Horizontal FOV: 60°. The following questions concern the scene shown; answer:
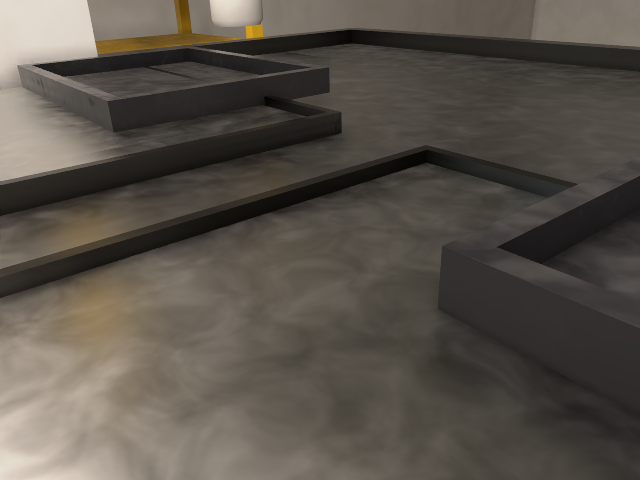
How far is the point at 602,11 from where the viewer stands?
668.5 centimetres

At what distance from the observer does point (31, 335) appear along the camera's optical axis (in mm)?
382

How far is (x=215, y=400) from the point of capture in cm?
31.7

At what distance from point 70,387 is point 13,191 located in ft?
1.275

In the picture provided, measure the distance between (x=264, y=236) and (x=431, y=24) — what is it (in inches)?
249.13

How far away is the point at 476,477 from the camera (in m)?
0.263

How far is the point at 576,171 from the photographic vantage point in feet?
2.323

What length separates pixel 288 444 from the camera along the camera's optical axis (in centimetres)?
28.5

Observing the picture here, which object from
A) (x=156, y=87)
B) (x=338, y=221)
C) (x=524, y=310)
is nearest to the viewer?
(x=524, y=310)

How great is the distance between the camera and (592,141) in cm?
82.7

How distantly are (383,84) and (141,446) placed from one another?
115.2cm

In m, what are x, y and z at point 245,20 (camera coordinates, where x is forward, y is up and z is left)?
(1.869, 0.743, 0.252)

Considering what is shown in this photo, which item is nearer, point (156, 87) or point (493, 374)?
point (493, 374)

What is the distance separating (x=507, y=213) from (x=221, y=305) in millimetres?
303

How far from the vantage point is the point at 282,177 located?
722 millimetres

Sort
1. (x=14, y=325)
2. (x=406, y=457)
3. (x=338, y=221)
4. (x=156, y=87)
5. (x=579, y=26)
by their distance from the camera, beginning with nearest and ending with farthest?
(x=406, y=457), (x=14, y=325), (x=338, y=221), (x=156, y=87), (x=579, y=26)

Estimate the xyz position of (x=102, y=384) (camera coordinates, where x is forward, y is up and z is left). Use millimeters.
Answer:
(333, -87, 131)

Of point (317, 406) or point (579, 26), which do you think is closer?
point (317, 406)

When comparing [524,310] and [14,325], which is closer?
[524,310]

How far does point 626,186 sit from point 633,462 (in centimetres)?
27.7

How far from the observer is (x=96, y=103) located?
2.983 feet

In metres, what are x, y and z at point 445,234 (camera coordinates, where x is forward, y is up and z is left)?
(0.508, 0.005, -0.115)

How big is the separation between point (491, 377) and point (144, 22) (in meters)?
4.544
